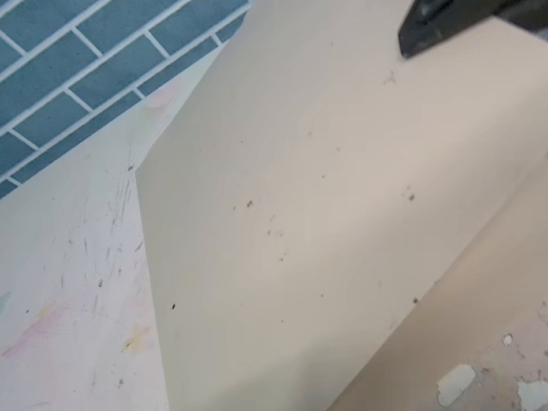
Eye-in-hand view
Please tell me the depth of the spot at (119, 26) as seen from the camera. Give it in inches. Use a full sentence.
From where the picture was taken, the spot at (119, 26) is about 21 inches away.

Please tell me the depth of the spot at (427, 406) as seen from the camera. Give it in inches. Use a full sentence.
From where the picture was taken, the spot at (427, 406) is about 6 inches away.

Please tell me the depth of the spot at (309, 154) as seen from the camera. Give it in inches. Use a full sentence.
From where the picture was taken, the spot at (309, 154) is about 7 inches away.

Please tell me the depth of the spot at (435, 237) as seen from the camera. Give it in inches. Use a full sentence.
From where the picture was taken, the spot at (435, 237) is about 5 inches away.

